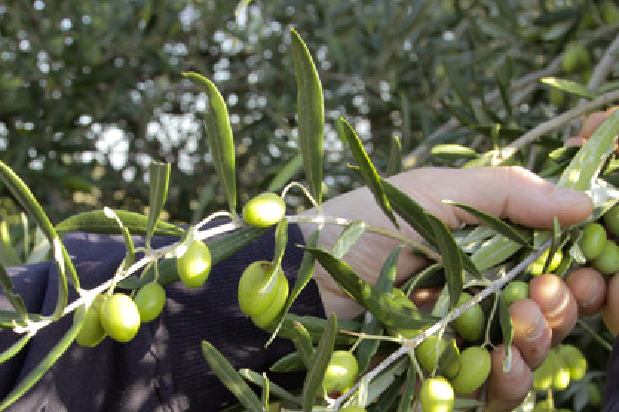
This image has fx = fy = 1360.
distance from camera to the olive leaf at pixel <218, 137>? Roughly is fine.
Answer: The estimated depth of the olive leaf at pixel <218, 137> from the camera is 59 cm.
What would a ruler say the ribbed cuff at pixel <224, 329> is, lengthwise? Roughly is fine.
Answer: The true length of the ribbed cuff at pixel <224, 329>, not its pixel size, is 12 cm.
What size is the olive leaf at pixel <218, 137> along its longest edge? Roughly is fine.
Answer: Measured along its longest side, the olive leaf at pixel <218, 137> is about 6 cm.
